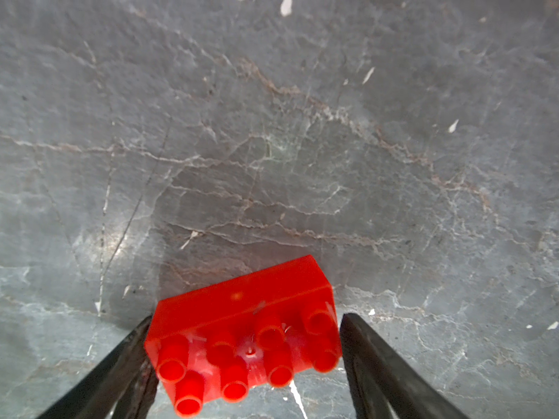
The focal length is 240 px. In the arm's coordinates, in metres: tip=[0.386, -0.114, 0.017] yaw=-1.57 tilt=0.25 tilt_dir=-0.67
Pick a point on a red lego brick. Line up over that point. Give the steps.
Red lego brick: at (240, 301)
Going straight down, the gripper lands at: (252, 335)
Gap right in the picture ≈ -0.006 m
Gap up in the picture ≈ 0.023 m
Picture right, in the arm's axes = (cos(yaw), sin(yaw)) = (cos(-1.57), sin(-1.57)) = (0.001, -1.000)
Picture up, in the arm's axes = (-sin(yaw), cos(yaw)) = (1.000, 0.001)
Move = gap right × picture right + gap up × picture up = -0.006 × (0.001, -1.000) + 0.023 × (1.000, 0.001) = (0.023, 0.006) m
New position = tip + move = (0.386, -0.114) + (0.023, 0.006) = (0.409, -0.108) m
Length of the move = √(0.023² + 0.006²) = 0.024 m
Lined up already (within 0.02 m)? 0.024 ≥ 0.02, so no
